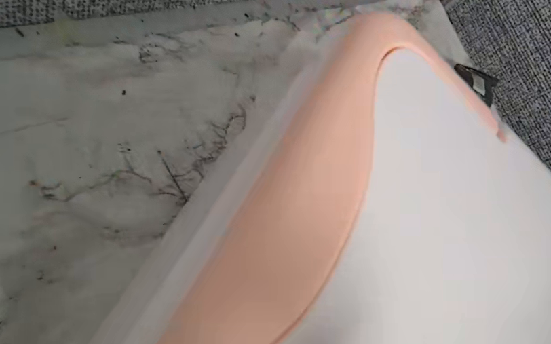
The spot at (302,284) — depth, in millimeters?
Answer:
~134mm
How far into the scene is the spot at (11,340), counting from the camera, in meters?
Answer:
~0.202m
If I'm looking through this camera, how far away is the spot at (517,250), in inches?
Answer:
~8.5in
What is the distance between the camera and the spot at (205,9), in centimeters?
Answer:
~32.9cm
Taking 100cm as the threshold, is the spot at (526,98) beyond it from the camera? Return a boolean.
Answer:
False
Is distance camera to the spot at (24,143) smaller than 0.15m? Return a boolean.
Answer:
False
